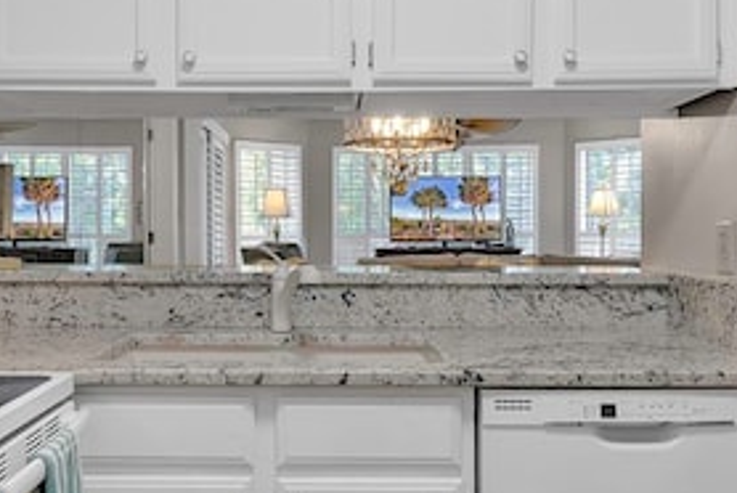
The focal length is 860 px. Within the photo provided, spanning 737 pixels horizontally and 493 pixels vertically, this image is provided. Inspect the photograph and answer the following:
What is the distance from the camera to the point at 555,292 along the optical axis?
2.33m

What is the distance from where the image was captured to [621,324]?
2.32 metres

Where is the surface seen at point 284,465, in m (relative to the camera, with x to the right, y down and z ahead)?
(-0.17, 0.43, 1.69)

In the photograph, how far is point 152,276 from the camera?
2265 millimetres

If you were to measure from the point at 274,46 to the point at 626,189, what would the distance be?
248 inches

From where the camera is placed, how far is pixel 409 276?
232 cm

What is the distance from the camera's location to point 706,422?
5.63 feet

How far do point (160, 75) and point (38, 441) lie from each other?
0.96 meters

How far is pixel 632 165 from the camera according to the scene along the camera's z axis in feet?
25.5

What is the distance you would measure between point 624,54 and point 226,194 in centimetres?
463

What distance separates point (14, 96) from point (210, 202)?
306cm

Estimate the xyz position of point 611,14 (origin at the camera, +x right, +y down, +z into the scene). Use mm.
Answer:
(560, -540, 2058)

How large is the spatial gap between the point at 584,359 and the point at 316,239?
647 cm

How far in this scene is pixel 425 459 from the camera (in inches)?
66.9

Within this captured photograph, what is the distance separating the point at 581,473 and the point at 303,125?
657cm

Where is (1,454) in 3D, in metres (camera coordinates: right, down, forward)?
(-0.55, 0.31, 1.25)

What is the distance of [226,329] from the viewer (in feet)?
7.46

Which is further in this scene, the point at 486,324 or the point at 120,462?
the point at 486,324

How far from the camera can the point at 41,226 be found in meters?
4.32

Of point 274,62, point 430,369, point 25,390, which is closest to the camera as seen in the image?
point 25,390

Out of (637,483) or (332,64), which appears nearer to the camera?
(637,483)

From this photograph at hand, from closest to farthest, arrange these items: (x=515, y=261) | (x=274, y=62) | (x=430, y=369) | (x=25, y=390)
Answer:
(x=25, y=390), (x=430, y=369), (x=274, y=62), (x=515, y=261)

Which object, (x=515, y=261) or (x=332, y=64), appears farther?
(x=515, y=261)
